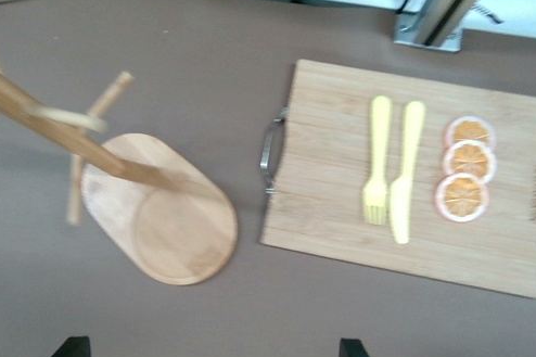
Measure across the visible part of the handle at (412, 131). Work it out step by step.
Physical span ~ 9.2 cm
Opposite edges: (408, 176), (416, 101)
Span in pixels = sqrt((416 - 408)**2 + (176 - 101)**2) = 75 px
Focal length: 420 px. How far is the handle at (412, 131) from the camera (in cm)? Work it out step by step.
Distance from the camera = focal length * physical span / span in pixels = 420 * 9.2 / 75 = 51.5 cm
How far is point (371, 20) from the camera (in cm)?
54.9
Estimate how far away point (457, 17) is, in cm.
46.7
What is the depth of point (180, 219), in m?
0.520
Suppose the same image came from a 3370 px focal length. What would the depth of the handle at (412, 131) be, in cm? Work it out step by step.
Distance from the camera = focal length * physical span / span in pixels = 3370 * 9.2 / 75 = 413.4 cm
